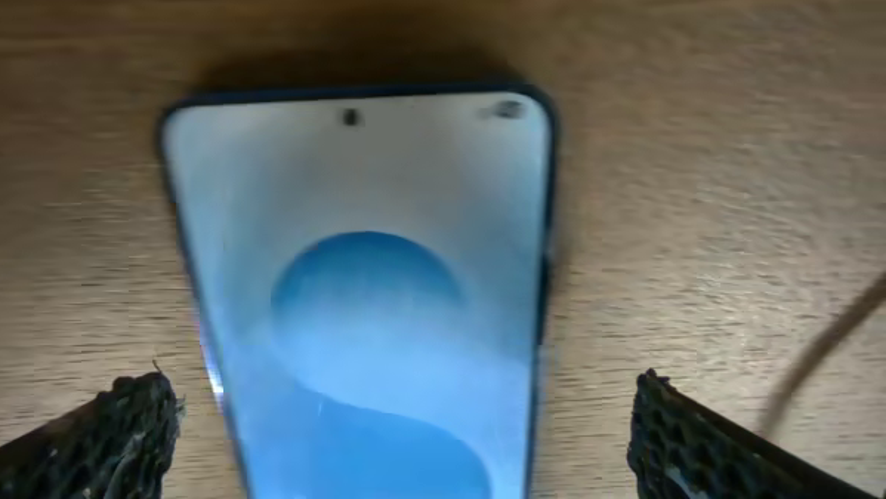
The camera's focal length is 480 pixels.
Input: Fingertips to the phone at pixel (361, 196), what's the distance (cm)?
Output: 4.3
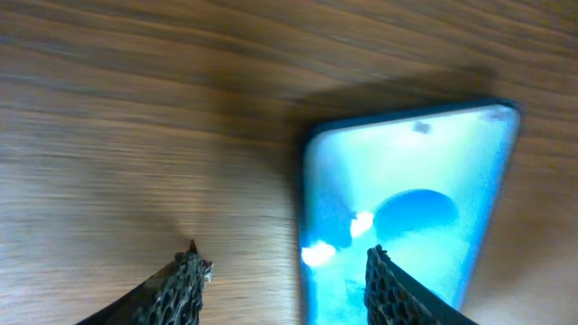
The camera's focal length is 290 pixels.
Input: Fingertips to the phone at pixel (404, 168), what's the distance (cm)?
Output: 5.0
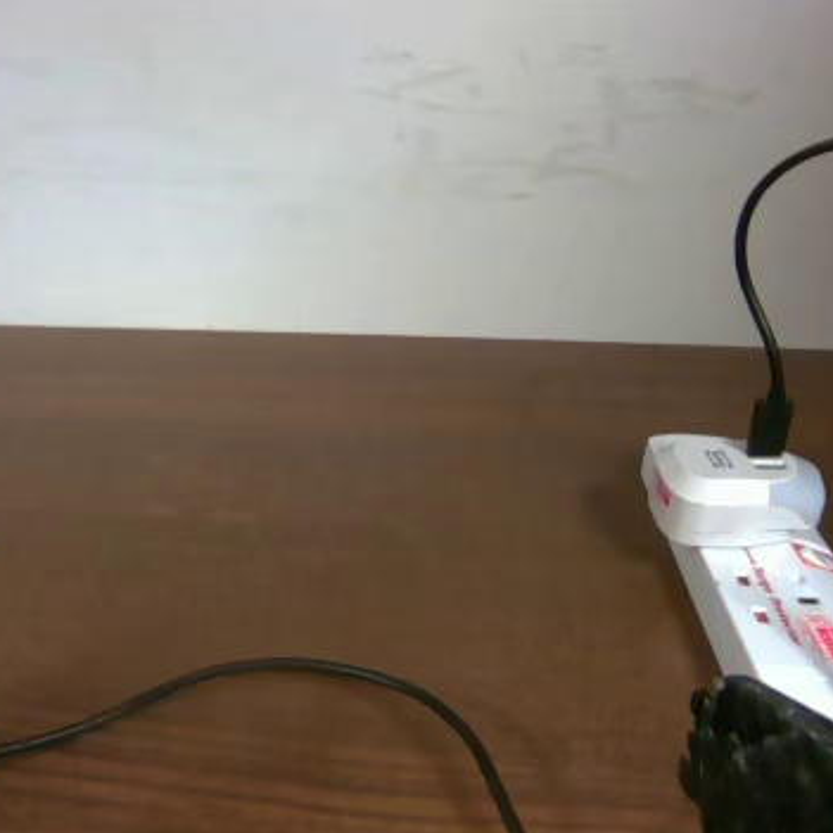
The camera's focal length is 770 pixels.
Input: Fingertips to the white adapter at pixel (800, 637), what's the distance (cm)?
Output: 28.0
